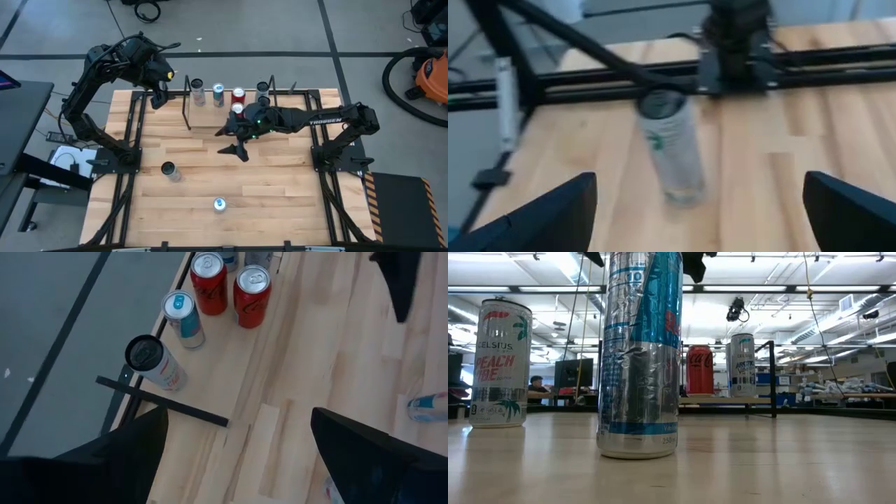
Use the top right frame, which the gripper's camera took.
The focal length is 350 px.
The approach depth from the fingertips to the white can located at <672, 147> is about 23.1 centimetres.
